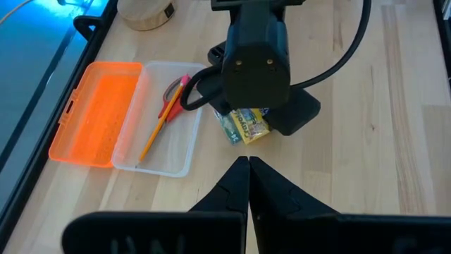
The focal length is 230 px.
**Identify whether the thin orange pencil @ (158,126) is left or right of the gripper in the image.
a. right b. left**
b.

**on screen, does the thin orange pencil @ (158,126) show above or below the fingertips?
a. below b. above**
b.

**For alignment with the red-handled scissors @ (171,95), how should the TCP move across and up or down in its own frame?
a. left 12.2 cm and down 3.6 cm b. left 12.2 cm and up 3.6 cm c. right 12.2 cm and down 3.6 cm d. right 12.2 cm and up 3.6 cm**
a.

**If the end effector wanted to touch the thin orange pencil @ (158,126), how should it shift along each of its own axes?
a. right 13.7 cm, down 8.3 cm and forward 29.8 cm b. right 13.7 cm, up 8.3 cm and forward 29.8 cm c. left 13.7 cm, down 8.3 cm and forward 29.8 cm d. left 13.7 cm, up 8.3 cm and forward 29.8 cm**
c.

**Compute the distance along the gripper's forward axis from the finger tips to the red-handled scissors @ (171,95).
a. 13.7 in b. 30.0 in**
a.

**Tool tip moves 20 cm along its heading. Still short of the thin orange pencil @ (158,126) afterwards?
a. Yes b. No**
a.

